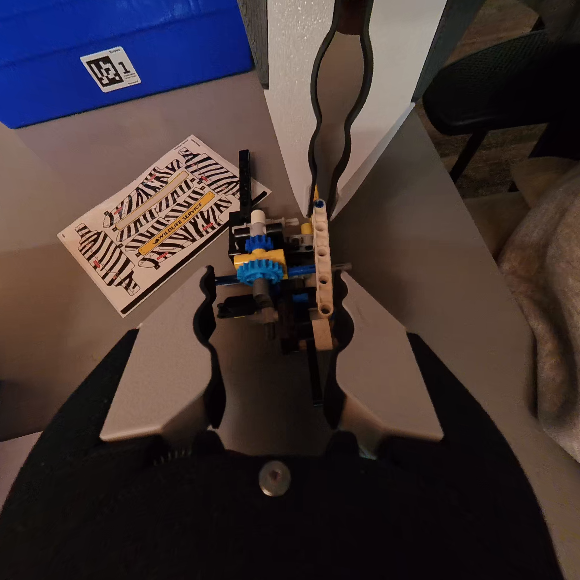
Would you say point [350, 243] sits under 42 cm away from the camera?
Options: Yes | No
Yes
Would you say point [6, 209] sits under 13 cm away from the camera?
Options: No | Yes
No
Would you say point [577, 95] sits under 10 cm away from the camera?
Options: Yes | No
No
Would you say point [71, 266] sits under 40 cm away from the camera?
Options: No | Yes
Yes
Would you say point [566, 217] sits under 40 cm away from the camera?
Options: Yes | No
Yes
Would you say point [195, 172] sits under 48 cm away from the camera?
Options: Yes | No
Yes
